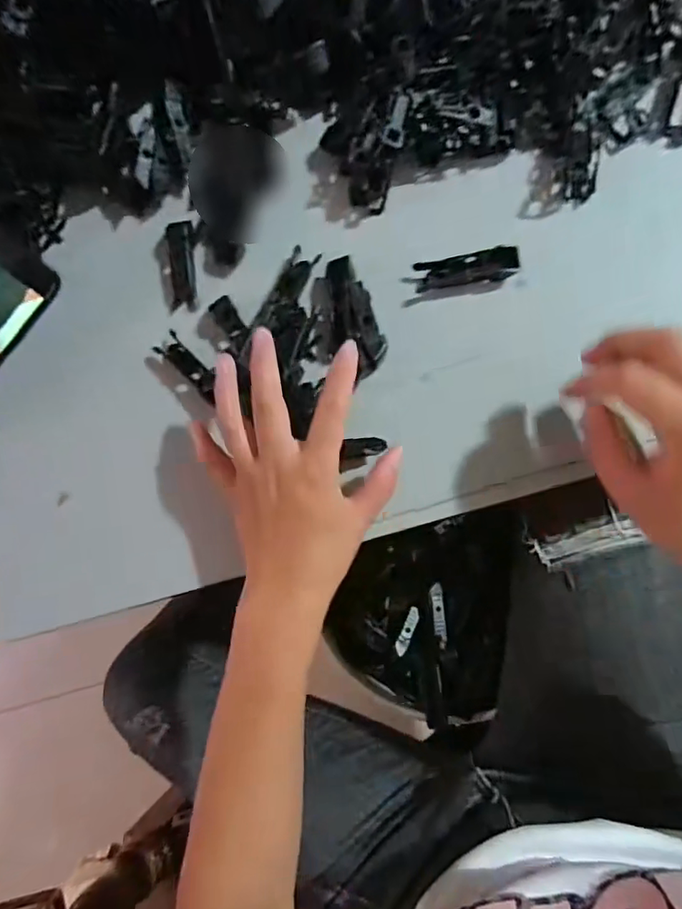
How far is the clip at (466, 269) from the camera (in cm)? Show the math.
Endpoints: (416, 281), (519, 260)
Physical span ≈ 7.2 cm
Span in pixels = √((519 - 416)² + (281 - 260)²) = 105 px
Focal length ≈ 540 px
Depth = focal length · physical span / span in pixels = 540 · 7.2 / 105 = 37.0 cm
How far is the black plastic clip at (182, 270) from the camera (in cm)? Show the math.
Endpoints: (186, 220), (188, 308)
Physical span ≈ 6.5 cm
Span in pixels = √((188 - 186)² + (308 - 220)²) = 88 px
Depth = focal length · physical span / span in pixels = 540 · 6.5 / 88 = 39.9 cm
